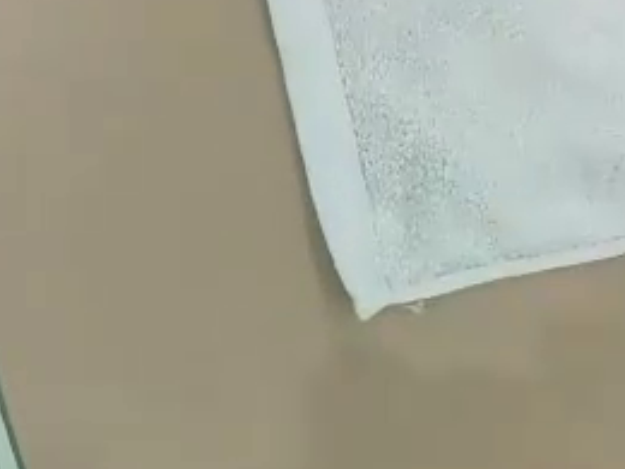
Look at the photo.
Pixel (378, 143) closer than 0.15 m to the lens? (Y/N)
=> N
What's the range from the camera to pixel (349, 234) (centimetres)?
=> roughly 29 cm
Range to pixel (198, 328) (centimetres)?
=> roughly 30 cm
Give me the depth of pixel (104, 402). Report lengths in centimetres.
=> roughly 30 cm
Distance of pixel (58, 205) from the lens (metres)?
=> roughly 0.29 m
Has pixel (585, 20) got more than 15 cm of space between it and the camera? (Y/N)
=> Y
